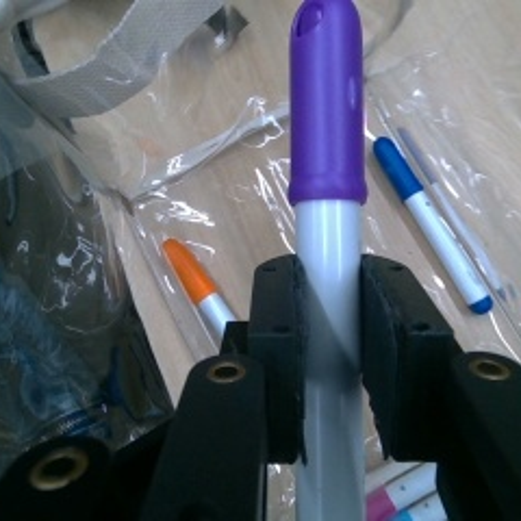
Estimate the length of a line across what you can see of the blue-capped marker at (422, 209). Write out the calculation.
True size: about 13.4 cm
Opposite edges: (378, 138), (486, 311)
Size in pixels = sqrt((486 - 378)^2 + (311 - 138)^2) = 204 px
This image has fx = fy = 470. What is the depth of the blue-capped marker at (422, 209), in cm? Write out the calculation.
Depth = focal length * true size / size in pixels = 470 * 13.4 / 204 = 30.9 cm
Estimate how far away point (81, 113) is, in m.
0.17
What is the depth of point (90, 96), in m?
0.17
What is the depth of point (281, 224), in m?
0.32
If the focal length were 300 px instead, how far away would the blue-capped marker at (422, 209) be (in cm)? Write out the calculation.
Depth = focal length * true size / size in pixels = 300 * 13.4 / 204 = 19.7 cm
